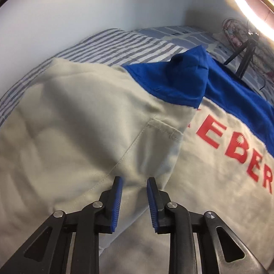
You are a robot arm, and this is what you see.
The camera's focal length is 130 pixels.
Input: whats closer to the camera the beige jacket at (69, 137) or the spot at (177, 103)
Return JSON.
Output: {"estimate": "beige jacket at (69, 137)"}
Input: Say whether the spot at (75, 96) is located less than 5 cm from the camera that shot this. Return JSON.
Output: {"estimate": false}
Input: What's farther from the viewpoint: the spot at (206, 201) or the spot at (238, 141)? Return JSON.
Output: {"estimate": "spot at (238, 141)"}
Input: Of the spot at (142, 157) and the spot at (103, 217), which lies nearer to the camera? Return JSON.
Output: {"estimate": "spot at (103, 217)"}
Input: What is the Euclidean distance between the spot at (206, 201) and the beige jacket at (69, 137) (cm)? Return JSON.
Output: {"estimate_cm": 17.1}
